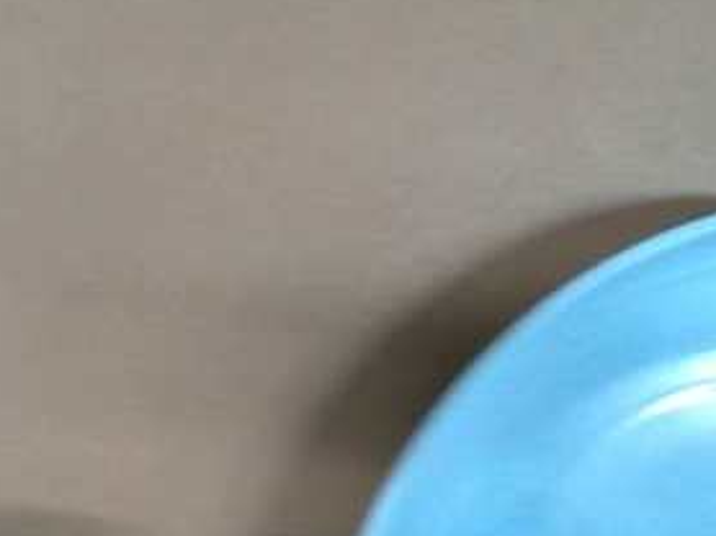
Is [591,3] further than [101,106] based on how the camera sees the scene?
Yes

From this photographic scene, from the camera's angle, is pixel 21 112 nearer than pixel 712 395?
Yes

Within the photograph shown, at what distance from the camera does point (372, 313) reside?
8.17 inches

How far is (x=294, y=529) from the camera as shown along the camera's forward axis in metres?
0.207

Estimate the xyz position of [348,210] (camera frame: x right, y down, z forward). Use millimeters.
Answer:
(-2, -12, 205)

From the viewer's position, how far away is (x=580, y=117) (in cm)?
21.5

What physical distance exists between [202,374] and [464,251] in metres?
0.060

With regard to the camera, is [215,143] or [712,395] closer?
[215,143]

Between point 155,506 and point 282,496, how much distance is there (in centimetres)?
2.6

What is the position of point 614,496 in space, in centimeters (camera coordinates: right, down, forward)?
(5.4, 4.9, 21.8)

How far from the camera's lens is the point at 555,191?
215mm

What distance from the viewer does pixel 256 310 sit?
202 millimetres

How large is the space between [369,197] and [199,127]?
37 millimetres

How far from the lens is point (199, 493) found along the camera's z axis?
0.662 feet

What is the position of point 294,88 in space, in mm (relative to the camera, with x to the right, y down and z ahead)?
(-13, -35, 201)

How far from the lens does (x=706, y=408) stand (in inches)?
8.68

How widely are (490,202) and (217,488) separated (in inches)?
3.21

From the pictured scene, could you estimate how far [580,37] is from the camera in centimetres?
21.4

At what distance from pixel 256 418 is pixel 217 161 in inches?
2.08

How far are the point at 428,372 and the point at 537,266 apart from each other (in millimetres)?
32

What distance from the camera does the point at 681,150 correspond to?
220 millimetres
